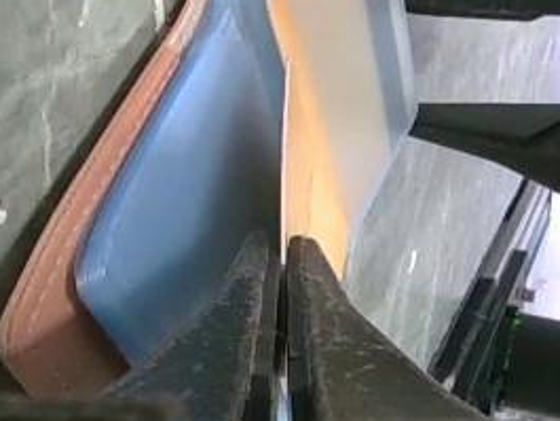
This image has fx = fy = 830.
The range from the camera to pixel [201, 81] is 0.15 m.
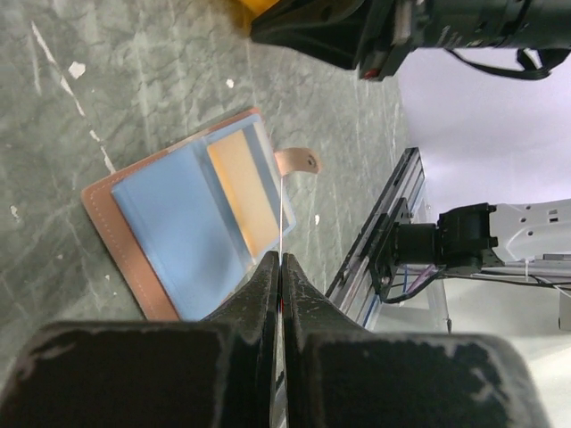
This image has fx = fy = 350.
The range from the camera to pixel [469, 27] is 0.19 m.
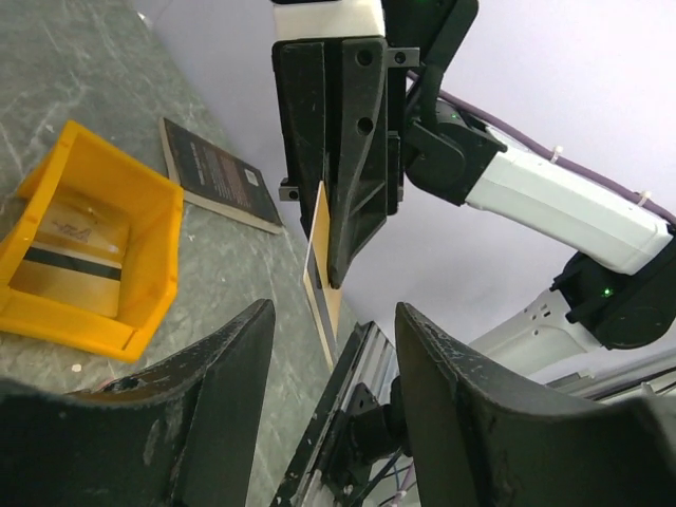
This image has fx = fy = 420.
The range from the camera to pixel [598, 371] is 0.75 m.
